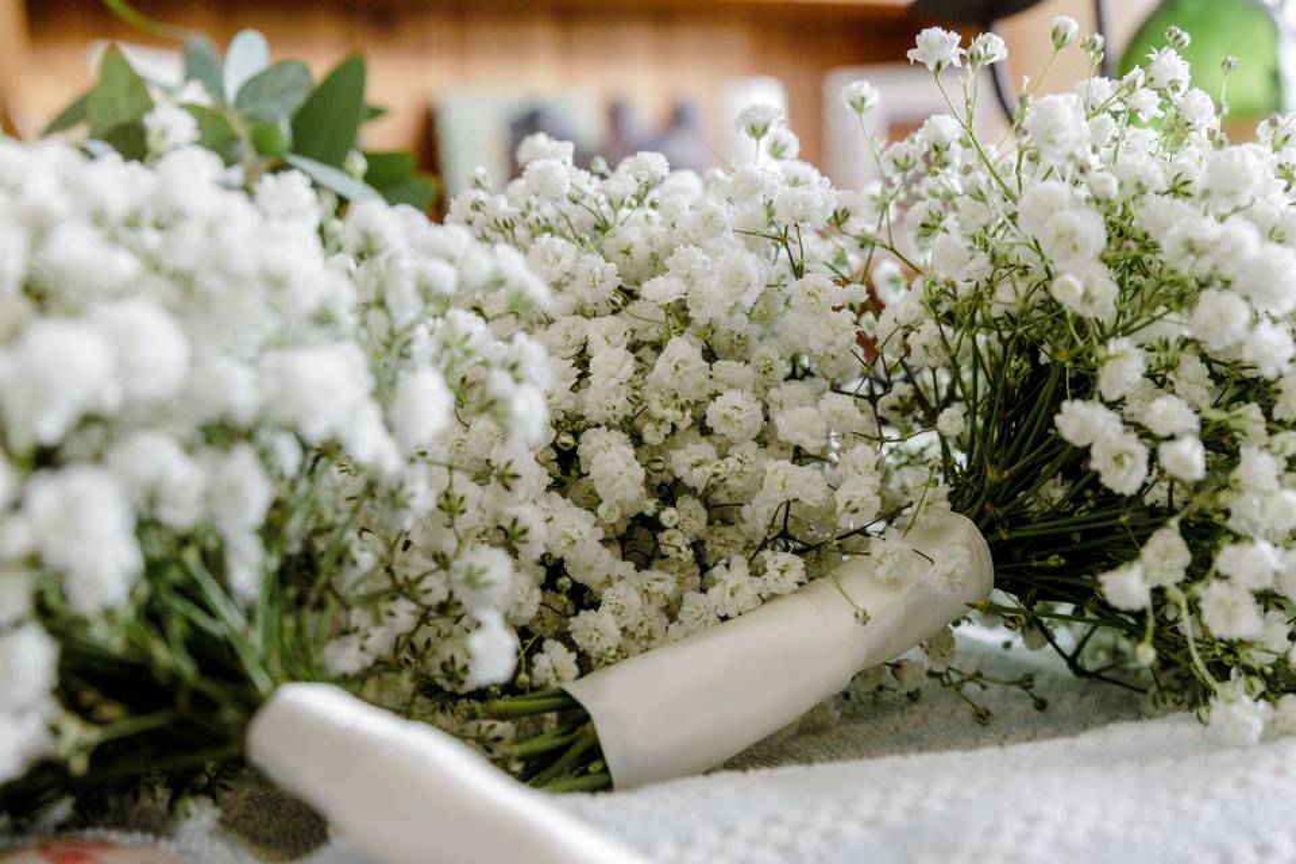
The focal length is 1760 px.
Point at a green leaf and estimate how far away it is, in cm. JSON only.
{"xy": [332, 115], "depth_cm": 55.9}
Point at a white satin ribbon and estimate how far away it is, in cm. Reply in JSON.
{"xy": [768, 664], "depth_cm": 45.7}
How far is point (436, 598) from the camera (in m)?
0.442
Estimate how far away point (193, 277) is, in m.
0.381
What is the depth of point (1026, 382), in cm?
49.2
